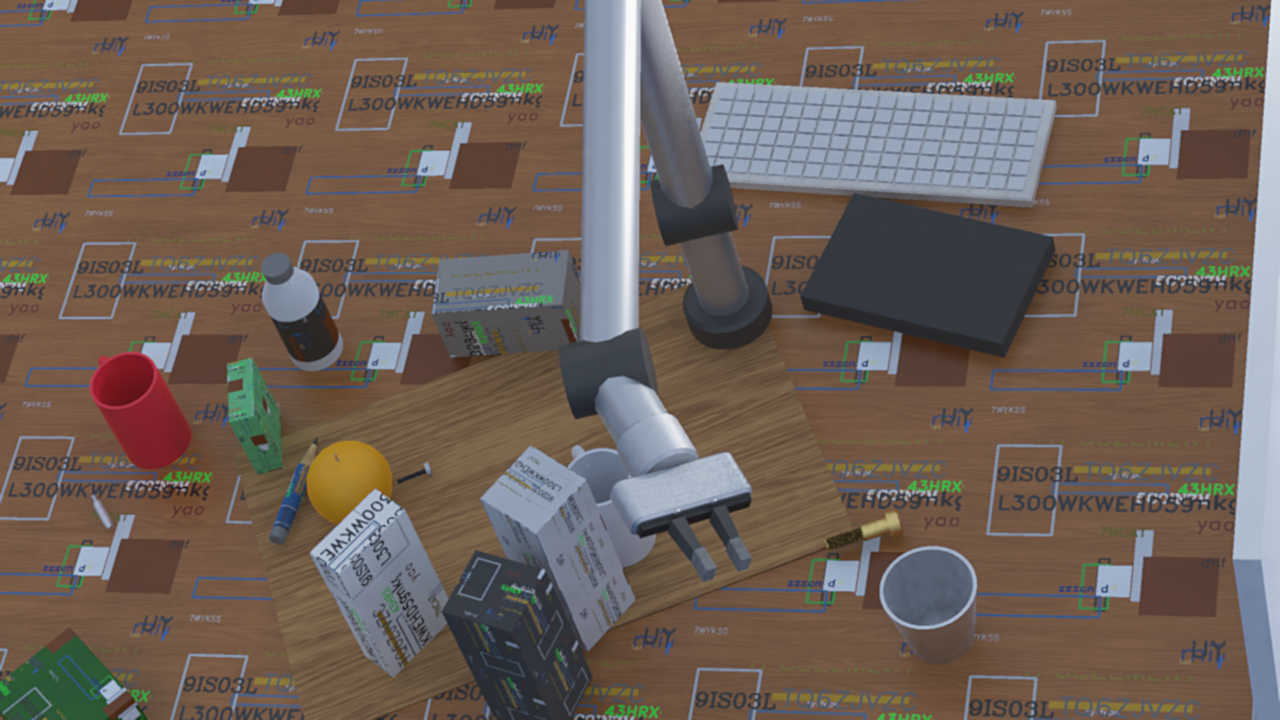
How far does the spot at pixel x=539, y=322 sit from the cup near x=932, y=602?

51 cm

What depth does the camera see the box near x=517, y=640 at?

286 cm

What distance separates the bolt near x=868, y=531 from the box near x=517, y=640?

37 cm

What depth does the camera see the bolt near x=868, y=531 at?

302 cm

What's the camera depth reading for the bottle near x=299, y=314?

324 cm

